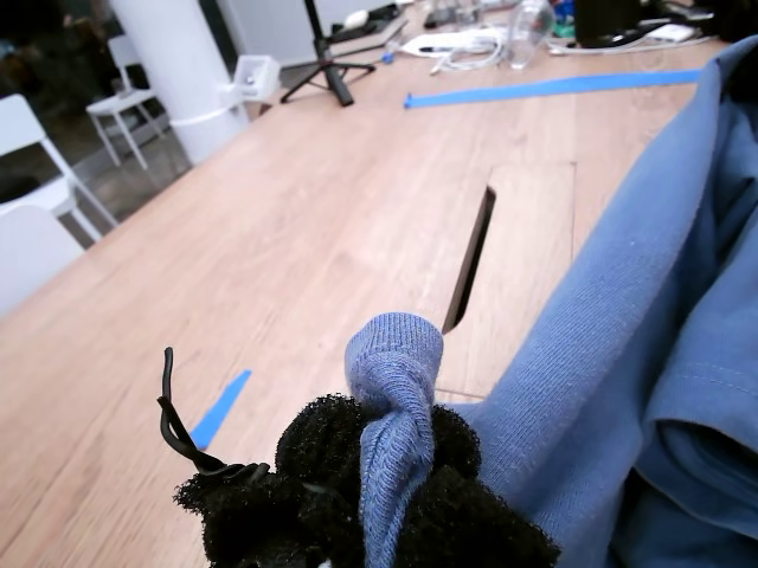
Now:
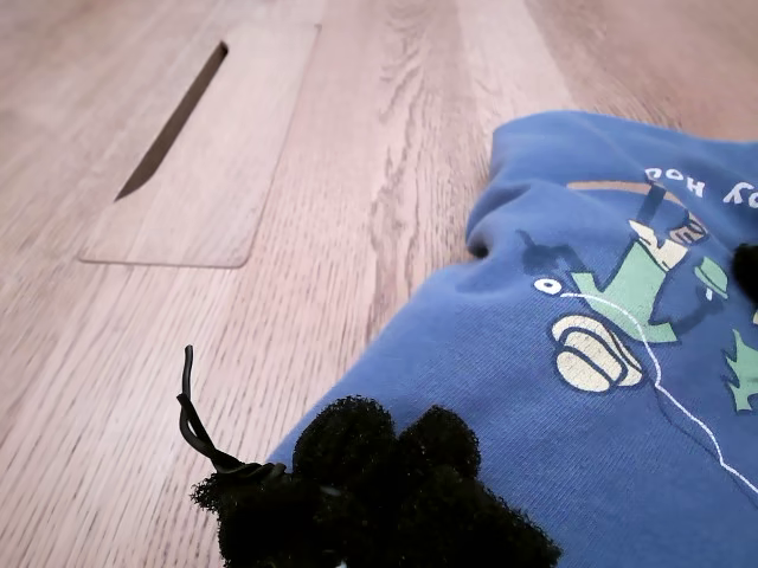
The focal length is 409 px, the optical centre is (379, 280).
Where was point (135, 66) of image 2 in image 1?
[425, 213]
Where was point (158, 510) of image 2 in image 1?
out of view
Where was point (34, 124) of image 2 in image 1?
[365, 265]
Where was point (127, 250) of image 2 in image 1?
[462, 382]
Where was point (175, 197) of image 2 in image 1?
[488, 335]
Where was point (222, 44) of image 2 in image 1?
[488, 190]
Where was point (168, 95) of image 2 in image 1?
[457, 238]
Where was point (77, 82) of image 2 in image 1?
[385, 228]
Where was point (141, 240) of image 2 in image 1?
[471, 374]
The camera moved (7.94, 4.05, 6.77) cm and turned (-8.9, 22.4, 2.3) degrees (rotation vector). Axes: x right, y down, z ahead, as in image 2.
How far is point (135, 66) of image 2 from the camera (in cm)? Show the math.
In image 1: (425, 213)
Lens distortion: small
Corrected for the turn = (425, 213) rotated by (8.9, -22.4, -2.3) degrees = (256, 142)
Shift in x = 256 - 135 = 121 px
Pixels from centre = 256 - 379 = -123 px
Depth = (focal length * move right - pixels from centre * move ahead) / shift = (409 * 7.94 - (-123) * 6.77) / 121 = (3247.46 - (-832.71)) / 121 = 4080.17 / 121 = 33.7 cm
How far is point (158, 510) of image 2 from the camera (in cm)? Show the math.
In image 1: out of view, so can't triangulate
Estimated depth ~ 14.1 cm
